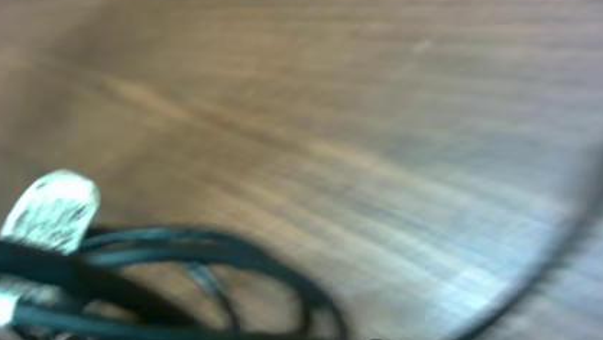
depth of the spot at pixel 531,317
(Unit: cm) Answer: Its depth is about 17.9 centimeters.
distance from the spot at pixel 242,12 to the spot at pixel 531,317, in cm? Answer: Somewhere around 21.0 centimeters.
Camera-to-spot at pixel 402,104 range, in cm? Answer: Approximately 22.2 centimeters.
